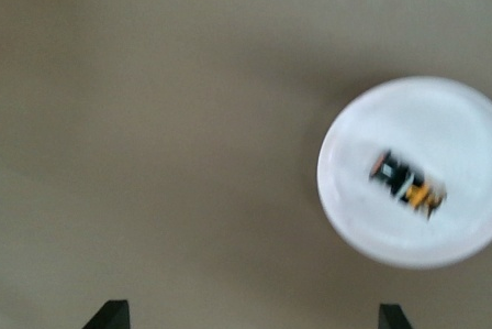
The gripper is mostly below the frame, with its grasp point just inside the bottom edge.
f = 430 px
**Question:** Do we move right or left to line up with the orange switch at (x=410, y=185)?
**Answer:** right

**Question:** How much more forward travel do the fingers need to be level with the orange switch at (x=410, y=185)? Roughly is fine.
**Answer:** 22 centimeters

